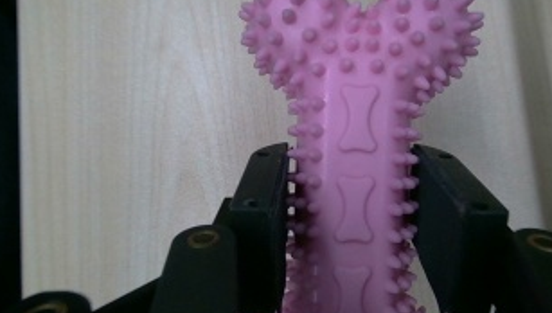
[request] Which lies at the greater depth: point 87,31 or point 250,234? Answer in a sentence.
[reply] In terms of distance to the camera, between point 87,31 and point 250,234 the larger belongs to point 87,31.
[request] how far away is point 358,182 from the camera in this shot
Give it in inches. Answer in a sentence.
[reply] The depth of point 358,182 is 3.0 inches.
[request] Looking at this photo, what's the depth of point 40,69? Give it in inches. Answer in a sentence.
[reply] In camera coordinates, point 40,69 has a depth of 6.7 inches.
